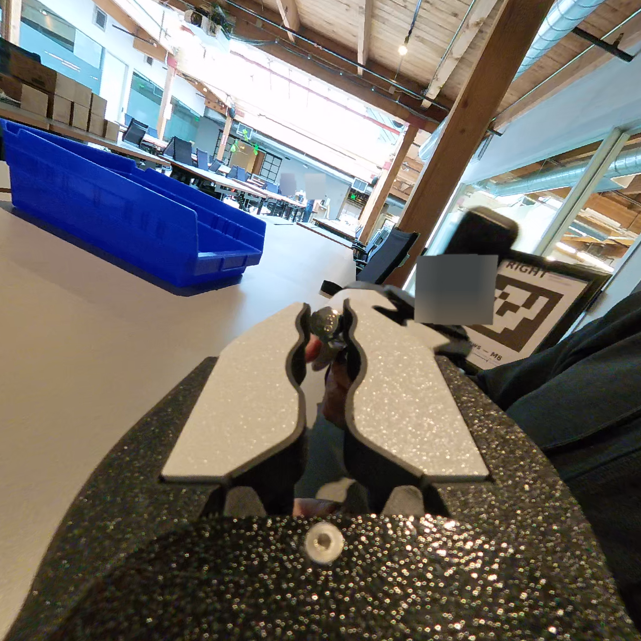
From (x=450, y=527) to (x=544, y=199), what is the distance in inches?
180.14

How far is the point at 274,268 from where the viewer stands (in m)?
0.745

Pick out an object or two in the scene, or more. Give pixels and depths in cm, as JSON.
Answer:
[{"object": "plain light grey counter", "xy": [56, 342], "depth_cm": 23.7}, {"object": "bright blue bin", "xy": [128, 211], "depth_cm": 39.1}, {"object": "shiny silver bolt", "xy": [325, 321], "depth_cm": 12.8}, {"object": "dark sleeve", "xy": [607, 394], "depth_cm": 22.0}, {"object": "black-framed white sign", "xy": [526, 314], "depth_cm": 66.8}]

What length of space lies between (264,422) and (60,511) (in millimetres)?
138

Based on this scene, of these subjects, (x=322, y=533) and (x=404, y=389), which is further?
(x=404, y=389)

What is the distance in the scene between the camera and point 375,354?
9.6 cm

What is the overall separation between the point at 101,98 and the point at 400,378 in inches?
127.50

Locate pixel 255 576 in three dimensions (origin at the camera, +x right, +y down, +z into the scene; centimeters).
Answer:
(-1.0, 3.8, 4.5)

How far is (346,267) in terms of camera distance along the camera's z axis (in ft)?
4.334

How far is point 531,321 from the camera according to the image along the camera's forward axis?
0.654 m

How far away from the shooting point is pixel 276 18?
5.107m

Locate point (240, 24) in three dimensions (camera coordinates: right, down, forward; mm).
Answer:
(-1257, -4689, 5199)

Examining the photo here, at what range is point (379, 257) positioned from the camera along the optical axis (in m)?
1.256

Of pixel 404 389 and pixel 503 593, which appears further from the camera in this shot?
pixel 404 389

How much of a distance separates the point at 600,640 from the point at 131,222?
0.476 metres

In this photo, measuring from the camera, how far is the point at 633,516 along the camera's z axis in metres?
0.149

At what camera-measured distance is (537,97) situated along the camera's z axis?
3.963m

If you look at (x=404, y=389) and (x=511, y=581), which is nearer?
(x=511, y=581)
